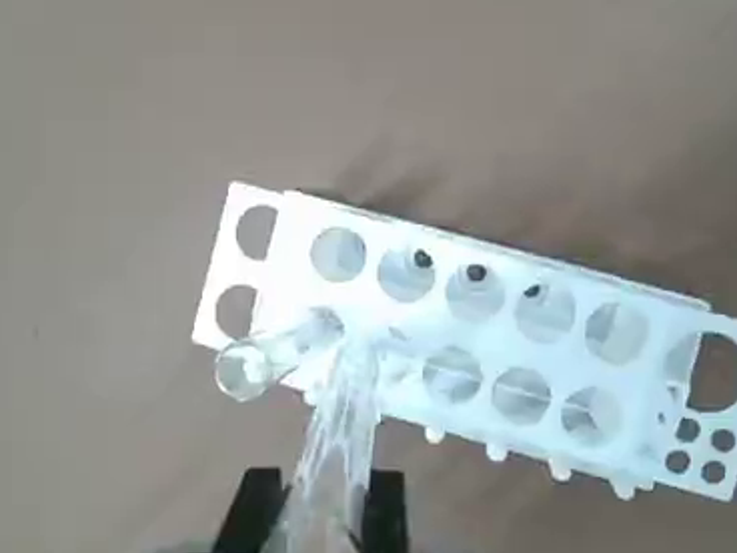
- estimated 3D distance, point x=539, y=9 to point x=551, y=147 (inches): 2.7
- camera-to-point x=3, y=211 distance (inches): 17.1
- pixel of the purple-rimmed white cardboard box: not in frame
